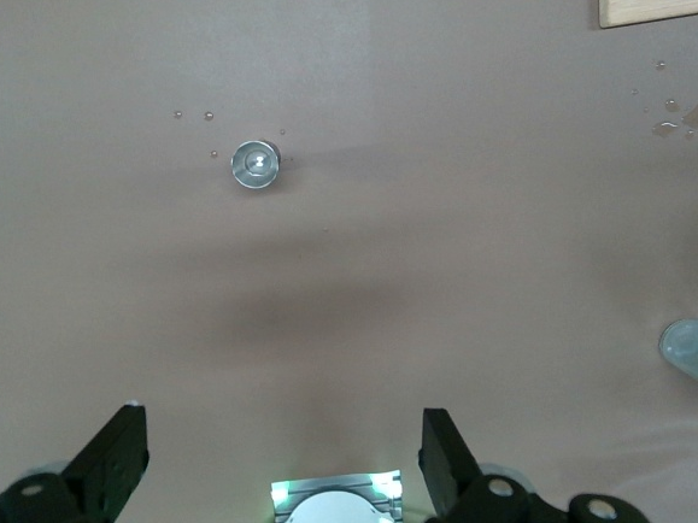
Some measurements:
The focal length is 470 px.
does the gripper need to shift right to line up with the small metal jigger No.
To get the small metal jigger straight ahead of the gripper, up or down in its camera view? Up.
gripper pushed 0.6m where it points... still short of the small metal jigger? No.
